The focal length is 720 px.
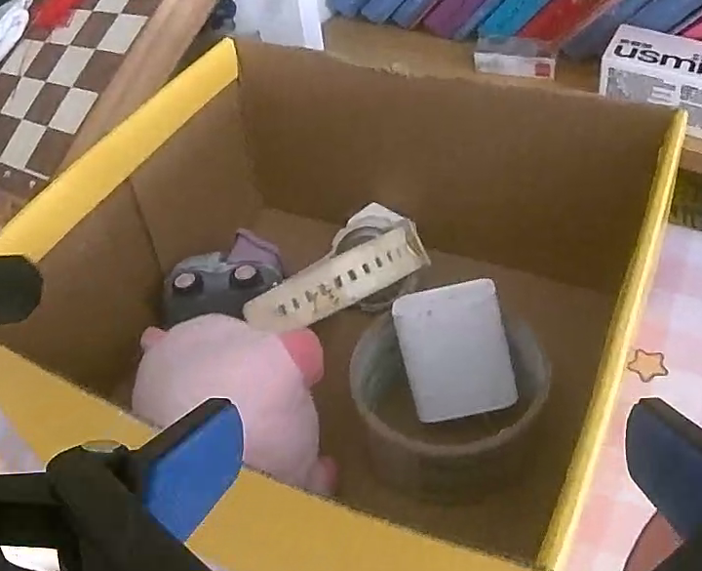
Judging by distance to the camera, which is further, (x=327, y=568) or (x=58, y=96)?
(x=58, y=96)

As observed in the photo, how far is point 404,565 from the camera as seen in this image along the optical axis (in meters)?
0.18

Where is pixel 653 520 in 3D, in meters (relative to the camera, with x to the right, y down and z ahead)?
(0.124, 0.101, 0.276)

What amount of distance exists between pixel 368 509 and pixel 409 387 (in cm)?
5.4

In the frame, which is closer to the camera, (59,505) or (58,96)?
(59,505)

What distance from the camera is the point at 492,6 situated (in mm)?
463

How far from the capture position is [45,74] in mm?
462

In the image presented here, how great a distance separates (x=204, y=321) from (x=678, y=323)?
23.3 centimetres

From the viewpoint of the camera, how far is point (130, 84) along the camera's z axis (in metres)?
0.45

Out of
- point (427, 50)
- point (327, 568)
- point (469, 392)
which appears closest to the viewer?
point (327, 568)

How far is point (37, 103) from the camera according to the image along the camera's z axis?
45.1 centimetres

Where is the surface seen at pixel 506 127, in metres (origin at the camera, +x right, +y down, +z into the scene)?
(0.071, -0.073, 0.326)

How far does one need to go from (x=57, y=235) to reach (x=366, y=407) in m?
0.15

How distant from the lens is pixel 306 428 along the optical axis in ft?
0.90

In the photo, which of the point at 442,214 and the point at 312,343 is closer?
the point at 312,343

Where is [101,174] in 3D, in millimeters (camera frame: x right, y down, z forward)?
(-113, -48, 313)

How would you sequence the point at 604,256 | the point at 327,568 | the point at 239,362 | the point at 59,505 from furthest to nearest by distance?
the point at 604,256 > the point at 239,362 > the point at 327,568 > the point at 59,505

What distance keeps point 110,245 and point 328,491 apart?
5.95 inches

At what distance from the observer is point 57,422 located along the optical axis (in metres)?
0.24

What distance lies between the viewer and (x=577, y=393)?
1.070 feet

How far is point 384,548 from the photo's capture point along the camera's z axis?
0.18 metres

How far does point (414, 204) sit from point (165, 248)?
0.13 metres

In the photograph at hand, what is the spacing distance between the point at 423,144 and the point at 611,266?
113 mm
